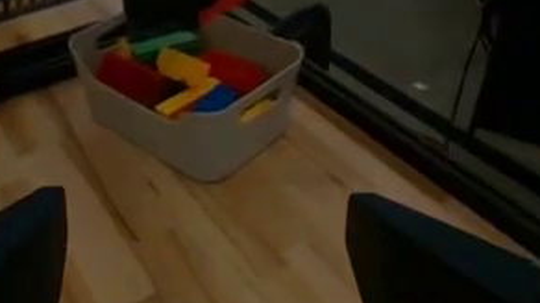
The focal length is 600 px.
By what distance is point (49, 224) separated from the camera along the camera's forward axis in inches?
3.49

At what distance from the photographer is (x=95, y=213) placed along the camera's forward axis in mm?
494

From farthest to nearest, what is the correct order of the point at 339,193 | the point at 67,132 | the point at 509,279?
the point at 67,132, the point at 339,193, the point at 509,279

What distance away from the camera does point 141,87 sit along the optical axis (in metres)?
0.546

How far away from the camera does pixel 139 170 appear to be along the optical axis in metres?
0.536

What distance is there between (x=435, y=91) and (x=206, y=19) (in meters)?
1.907

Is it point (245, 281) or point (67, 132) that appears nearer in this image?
point (245, 281)

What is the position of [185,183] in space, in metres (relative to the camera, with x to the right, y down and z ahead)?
(-0.074, 0.028, 0.526)

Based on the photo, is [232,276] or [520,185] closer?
[232,276]

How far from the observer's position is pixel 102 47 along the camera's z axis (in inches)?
23.38

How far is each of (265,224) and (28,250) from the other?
41.9 centimetres

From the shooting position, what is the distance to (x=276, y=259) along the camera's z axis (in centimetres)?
47.0

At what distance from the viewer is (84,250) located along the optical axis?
462 mm

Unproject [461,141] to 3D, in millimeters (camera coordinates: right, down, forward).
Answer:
(564, -35, 1951)

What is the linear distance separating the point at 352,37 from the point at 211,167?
2049mm

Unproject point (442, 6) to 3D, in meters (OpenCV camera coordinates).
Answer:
(0.715, -0.617, 2.676)

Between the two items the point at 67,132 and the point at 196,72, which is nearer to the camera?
the point at 196,72

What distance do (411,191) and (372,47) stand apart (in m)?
1.943

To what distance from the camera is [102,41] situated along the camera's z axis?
596 mm

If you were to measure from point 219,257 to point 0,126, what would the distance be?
0.278 m

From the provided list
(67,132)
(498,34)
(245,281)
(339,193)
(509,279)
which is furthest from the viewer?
(498,34)

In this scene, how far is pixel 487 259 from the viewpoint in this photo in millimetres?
85

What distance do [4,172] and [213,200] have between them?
7.70 inches
